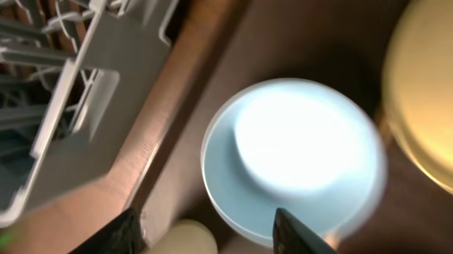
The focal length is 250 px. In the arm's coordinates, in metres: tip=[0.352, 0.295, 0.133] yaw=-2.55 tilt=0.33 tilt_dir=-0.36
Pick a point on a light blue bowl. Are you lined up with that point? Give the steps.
Light blue bowl: at (333, 211)
Going straight down, the gripper lands at: (232, 154)
Offset right in the picture ≈ 0.078 m
Offset up in the picture ≈ -0.034 m
Picture right, in the arm's axes = (cos(yaw), sin(yaw)) = (cos(-2.55), sin(-2.55)) = (-0.830, -0.558)
Picture up, in the arm's axes = (-sin(yaw), cos(yaw)) = (0.558, -0.830)
Move = offset right * picture right + offset up * picture up = 0.078 * (-0.830, -0.558) + (-0.034) * (0.558, -0.830) = (-0.084, -0.015) m
New position = tip + move = (0.352, 0.295) + (-0.084, -0.015) = (0.268, 0.280) m
Length of the move = sqrt((-0.084)^2 + (-0.015)^2) = 0.085 m
Lined up (within 0.02 m)? 0.085 >= 0.02, so no
